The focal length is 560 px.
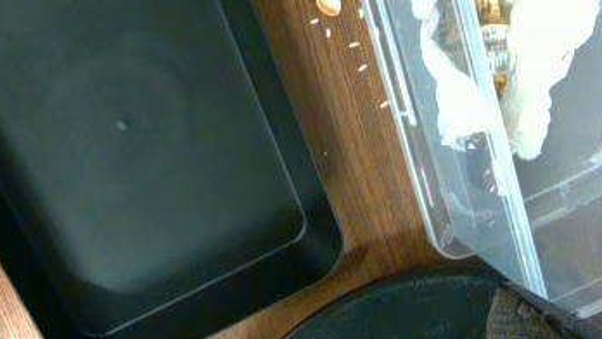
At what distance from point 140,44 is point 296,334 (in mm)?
225

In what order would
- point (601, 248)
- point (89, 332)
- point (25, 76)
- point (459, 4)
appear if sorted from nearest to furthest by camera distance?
point (459, 4) → point (25, 76) → point (89, 332) → point (601, 248)

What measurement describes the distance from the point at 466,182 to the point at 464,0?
0.475 ft

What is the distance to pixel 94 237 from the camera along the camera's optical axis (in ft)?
1.136

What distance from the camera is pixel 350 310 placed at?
0.422 meters

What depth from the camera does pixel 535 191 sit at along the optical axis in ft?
1.481

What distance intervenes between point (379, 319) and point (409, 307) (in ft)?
0.080

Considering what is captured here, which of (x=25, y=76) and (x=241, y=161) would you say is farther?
(x=241, y=161)

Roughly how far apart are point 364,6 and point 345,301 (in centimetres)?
20.5

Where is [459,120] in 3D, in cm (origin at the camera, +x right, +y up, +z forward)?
(9.5, 3.1, 35.9)

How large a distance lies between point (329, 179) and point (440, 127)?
0.262 feet

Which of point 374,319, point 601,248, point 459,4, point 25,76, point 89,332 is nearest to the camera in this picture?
point 459,4

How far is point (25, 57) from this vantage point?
0.304 metres

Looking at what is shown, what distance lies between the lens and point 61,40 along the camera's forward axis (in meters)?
0.308

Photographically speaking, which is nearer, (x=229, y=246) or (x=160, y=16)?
(x=160, y=16)

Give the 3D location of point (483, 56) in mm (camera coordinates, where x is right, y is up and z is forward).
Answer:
(88, 56, 287)

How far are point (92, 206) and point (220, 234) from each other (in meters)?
0.086

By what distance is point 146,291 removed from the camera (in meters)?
0.368

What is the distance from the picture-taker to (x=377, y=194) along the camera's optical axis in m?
0.411

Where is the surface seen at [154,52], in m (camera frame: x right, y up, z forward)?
(-0.089, 0.071, 0.329)

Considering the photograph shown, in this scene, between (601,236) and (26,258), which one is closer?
(26,258)

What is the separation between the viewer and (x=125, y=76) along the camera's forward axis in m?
0.327

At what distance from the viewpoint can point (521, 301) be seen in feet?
0.308
